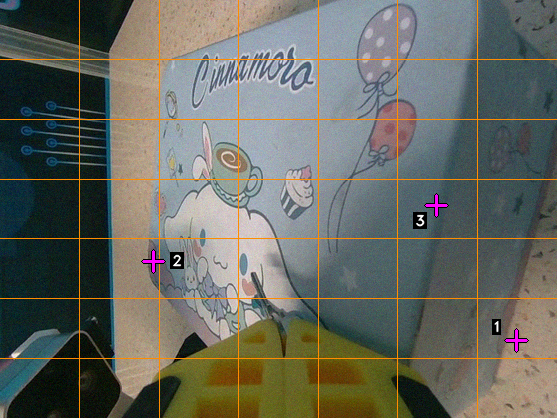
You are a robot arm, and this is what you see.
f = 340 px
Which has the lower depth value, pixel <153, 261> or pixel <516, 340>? Pixel <516, 340>
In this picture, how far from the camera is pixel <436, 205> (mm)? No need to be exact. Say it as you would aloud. Sixty-seven millimetres
